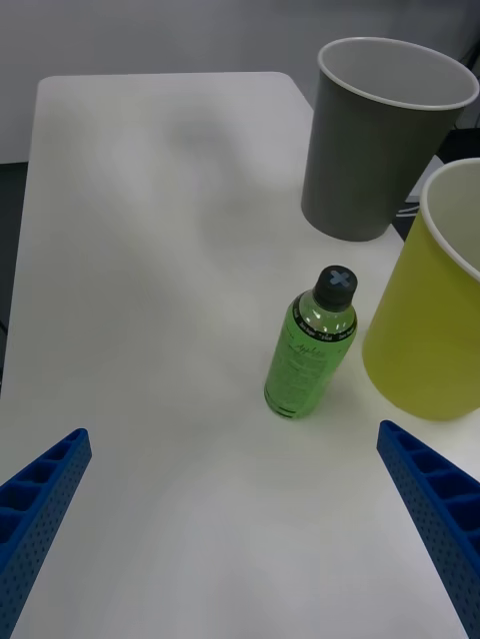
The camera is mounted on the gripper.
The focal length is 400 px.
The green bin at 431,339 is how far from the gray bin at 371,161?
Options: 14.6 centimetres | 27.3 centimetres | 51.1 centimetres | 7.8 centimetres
27.3 centimetres
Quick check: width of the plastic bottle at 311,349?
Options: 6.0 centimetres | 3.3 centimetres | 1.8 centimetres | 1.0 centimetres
6.0 centimetres
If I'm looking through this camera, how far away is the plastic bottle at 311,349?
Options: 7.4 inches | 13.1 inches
13.1 inches
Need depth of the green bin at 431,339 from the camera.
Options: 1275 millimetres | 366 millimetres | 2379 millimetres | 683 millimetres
366 millimetres
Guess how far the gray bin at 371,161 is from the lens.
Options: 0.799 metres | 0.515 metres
0.515 metres
